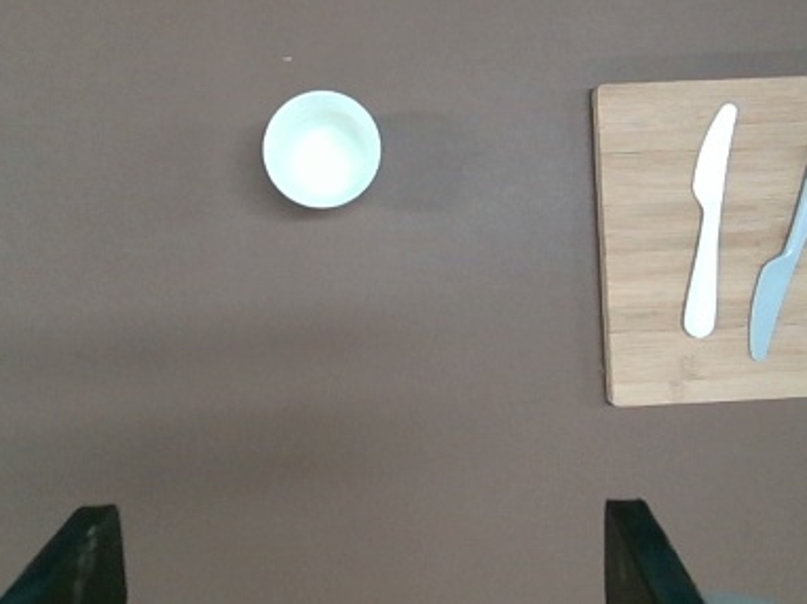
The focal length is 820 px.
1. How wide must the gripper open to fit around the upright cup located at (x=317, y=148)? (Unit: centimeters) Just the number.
7.7
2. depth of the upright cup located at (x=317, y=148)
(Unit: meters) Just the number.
0.556
